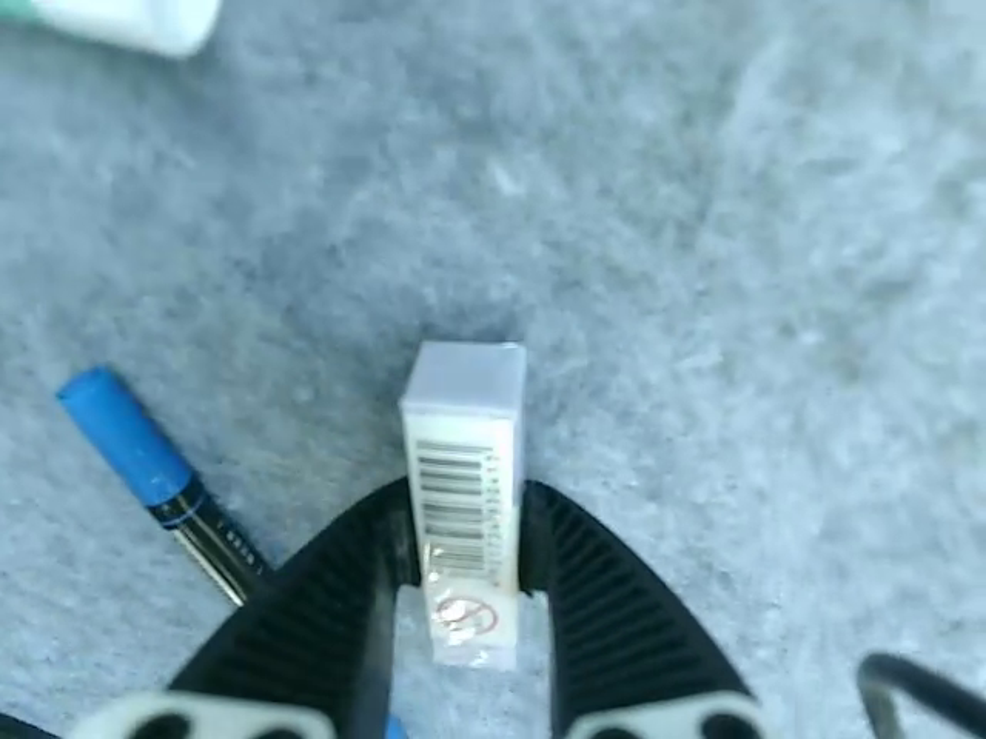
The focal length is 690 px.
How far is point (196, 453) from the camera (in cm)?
13.0
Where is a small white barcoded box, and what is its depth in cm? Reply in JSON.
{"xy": [462, 462], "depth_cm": 9.9}
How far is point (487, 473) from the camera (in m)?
0.100
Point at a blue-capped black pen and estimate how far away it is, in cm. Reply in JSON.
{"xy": [154, 476], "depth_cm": 12.2}
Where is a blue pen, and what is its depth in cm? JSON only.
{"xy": [130, 447], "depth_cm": 11.9}
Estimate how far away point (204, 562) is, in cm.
13.5
